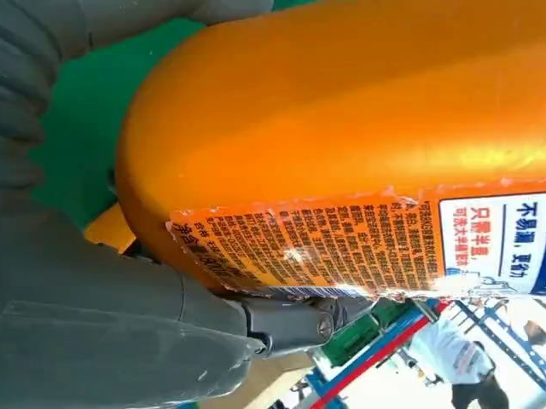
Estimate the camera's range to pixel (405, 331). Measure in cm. Somewhere near 200.6 centimetres.
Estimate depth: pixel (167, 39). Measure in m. The depth is 0.277 metres.
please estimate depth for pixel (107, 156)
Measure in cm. 31.3 centimetres.
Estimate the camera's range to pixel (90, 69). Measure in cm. 26.2 centimetres.
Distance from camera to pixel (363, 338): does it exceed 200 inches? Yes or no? No
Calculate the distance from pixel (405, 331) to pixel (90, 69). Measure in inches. That's roughly 82.9 inches.
